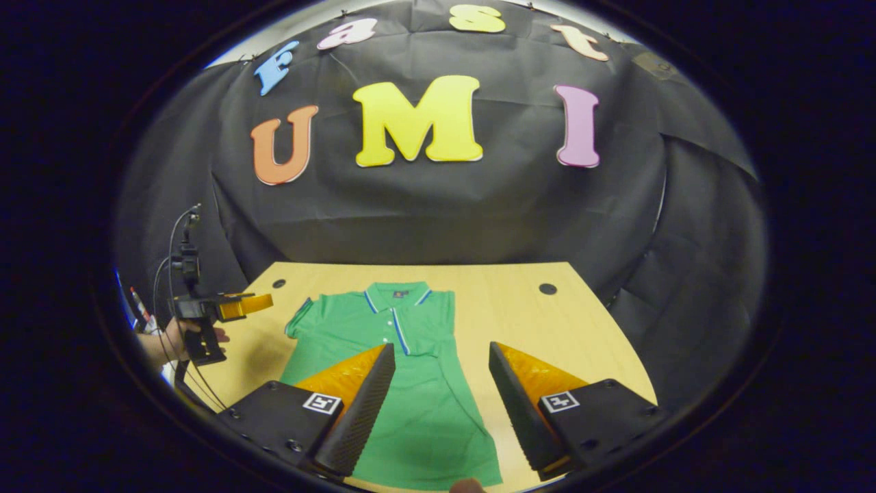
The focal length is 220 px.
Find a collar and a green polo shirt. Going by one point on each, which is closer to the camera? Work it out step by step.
Collar: pixel (387, 295), depth ≈ 56.5 cm
Green polo shirt: pixel (427, 401), depth ≈ 28.7 cm
Depths: 28.7 < 56.5
Closer: green polo shirt
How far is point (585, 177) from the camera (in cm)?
51.7
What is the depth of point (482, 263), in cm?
70.5
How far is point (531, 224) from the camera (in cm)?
62.0
